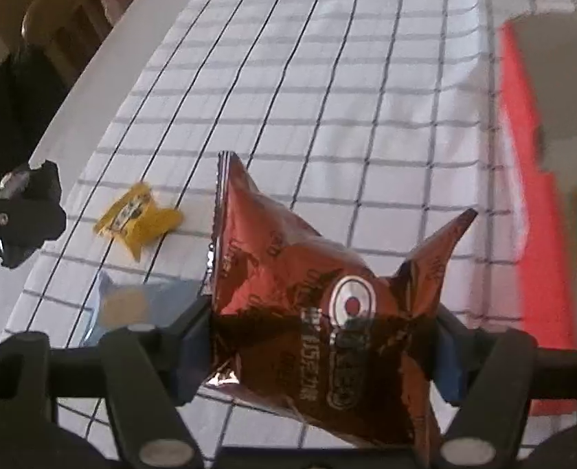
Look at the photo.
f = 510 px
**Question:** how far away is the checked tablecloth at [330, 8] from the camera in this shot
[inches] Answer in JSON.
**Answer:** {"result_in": 19.4}

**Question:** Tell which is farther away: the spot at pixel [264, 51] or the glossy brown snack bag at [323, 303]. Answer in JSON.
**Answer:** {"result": "spot at pixel [264, 51]"}

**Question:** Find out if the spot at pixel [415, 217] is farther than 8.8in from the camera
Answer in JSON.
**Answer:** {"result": true}

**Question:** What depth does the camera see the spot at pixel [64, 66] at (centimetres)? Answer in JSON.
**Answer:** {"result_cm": 77.0}

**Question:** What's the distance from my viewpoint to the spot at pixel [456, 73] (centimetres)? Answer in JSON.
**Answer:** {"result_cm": 38.7}

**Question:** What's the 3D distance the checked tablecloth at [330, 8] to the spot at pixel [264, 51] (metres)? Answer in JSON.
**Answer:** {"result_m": 0.088}

